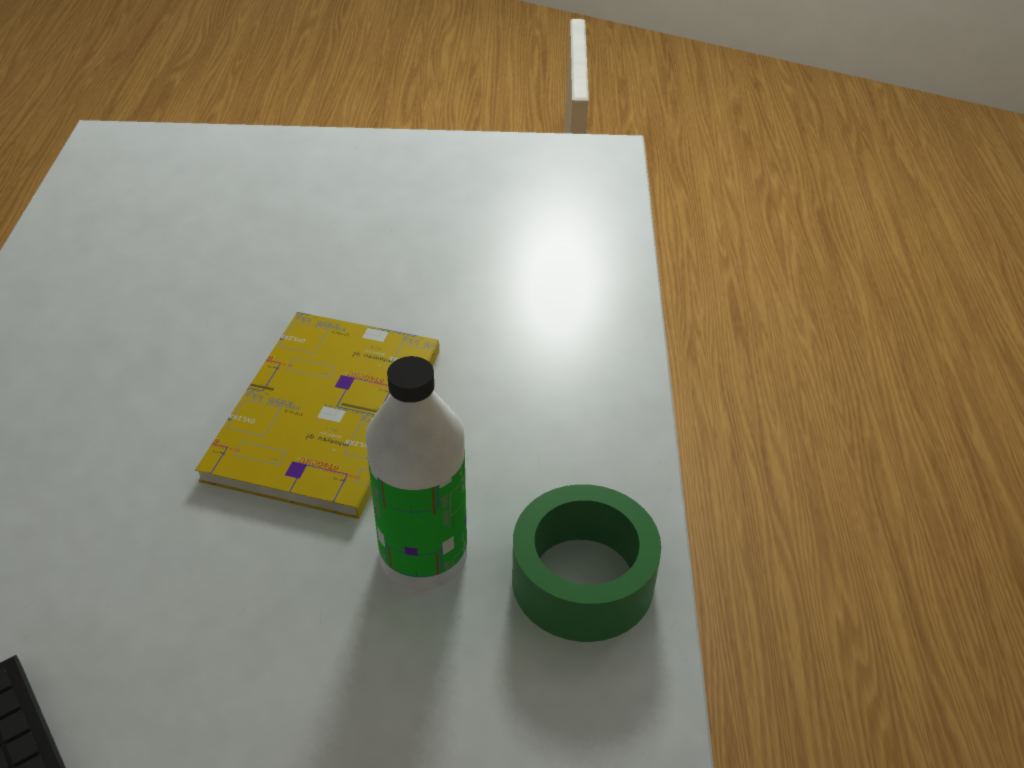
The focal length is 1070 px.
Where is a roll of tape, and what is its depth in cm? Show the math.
Pixel: (589, 523)
Edge pixels: (586, 484), (586, 641)
Apparent span = 641 - 484 = 157 px
Actual span ≈ 11.7 cm
Depth = focal length * actual span / apparent span = 1070 * 11.7 / 157 = 79.7 cm
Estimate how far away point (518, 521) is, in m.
0.785
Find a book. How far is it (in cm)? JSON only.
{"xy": [311, 415], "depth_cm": 90.5}
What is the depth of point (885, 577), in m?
1.612
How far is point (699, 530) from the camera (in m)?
1.671
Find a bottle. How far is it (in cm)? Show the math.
Pixel: (418, 479)
Edge pixels: (370, 475), (464, 469)
Apparent span = sqrt((464 - 370)^2 + (475 - 469)^2) = 94 px
Actual span ≈ 6.4 cm
Depth = focal length * actual span / apparent span = 1070 * 6.4 / 94 = 72.9 cm
